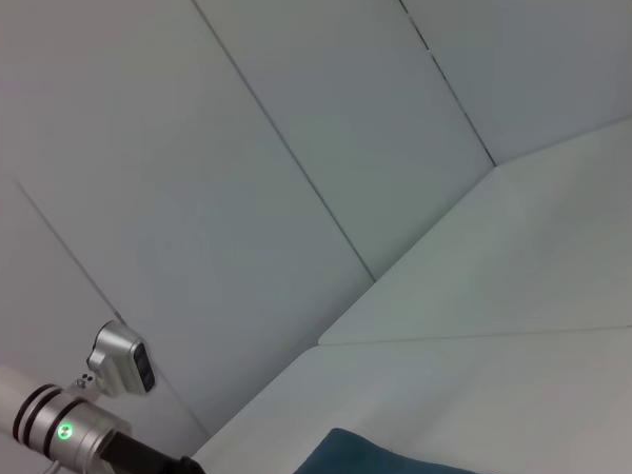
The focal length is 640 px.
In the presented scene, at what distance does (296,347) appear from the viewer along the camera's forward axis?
3.535 feet

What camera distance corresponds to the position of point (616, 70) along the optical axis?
1066 millimetres

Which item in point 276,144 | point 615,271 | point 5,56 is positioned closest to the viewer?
point 615,271

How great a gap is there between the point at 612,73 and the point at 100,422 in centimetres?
96.2

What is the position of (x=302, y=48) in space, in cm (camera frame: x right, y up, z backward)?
(-2.4, 34.7, -118.0)

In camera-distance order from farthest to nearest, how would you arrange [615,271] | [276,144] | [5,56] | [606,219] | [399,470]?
[276,144] → [5,56] → [606,219] → [615,271] → [399,470]

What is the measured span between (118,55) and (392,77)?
52.7 cm

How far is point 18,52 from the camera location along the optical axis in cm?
94.5

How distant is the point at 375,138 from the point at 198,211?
38.7 centimetres

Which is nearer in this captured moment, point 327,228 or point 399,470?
point 399,470

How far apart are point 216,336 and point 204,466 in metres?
0.221

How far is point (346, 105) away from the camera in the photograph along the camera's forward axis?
120.4 centimetres

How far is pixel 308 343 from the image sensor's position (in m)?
1.089

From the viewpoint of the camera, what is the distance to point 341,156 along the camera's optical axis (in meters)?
1.183

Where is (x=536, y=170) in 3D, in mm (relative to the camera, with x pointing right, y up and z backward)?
(398, 121, -1148)

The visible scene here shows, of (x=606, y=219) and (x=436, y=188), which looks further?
(x=436, y=188)

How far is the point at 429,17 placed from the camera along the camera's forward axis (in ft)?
4.194

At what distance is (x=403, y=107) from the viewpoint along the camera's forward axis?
4.162ft

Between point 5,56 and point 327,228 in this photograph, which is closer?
point 5,56

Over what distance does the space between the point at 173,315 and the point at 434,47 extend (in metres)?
0.757

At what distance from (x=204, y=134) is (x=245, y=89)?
0.118m

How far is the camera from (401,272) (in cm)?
108.3

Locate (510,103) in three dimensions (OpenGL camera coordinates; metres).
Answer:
(0.381, 0.261, -1.248)
